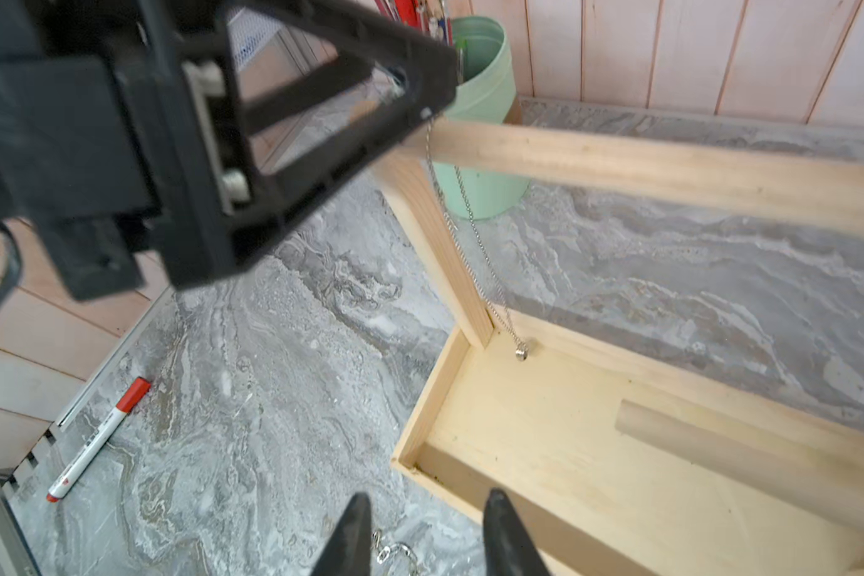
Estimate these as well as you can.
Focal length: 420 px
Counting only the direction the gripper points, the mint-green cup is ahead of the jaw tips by 378 mm.
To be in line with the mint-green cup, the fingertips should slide 60 mm to the right.
